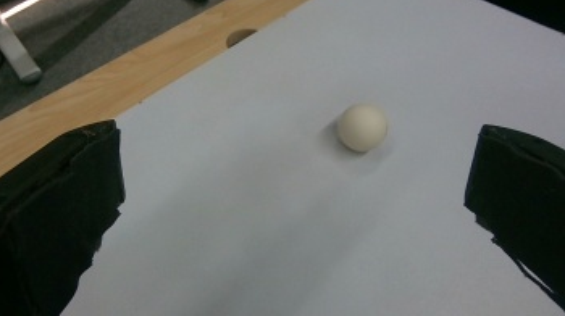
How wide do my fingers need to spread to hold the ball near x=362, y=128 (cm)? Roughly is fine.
4 cm
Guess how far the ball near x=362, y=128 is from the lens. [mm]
279 mm
